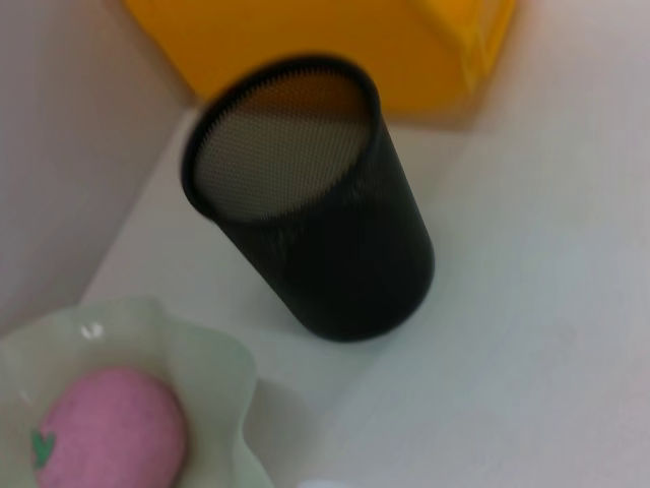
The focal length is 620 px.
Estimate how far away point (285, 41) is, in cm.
33.1
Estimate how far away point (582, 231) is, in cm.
27.9
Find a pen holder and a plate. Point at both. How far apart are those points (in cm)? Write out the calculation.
Pen holder: at (314, 225), depth ≈ 21.7 cm
Plate: at (203, 357), depth ≈ 25.8 cm
Gap across the image ≈ 7.1 cm
Depth gap = 25.8 - 21.7 = 4.1 cm
Straight-line distance = sqrt(gap across the image^2 + depth gap^2) = sqrt(7.1^2 + 4.1^2) = 8.2 cm
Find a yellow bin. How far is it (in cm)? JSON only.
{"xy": [335, 41], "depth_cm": 31.5}
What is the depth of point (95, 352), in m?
0.290
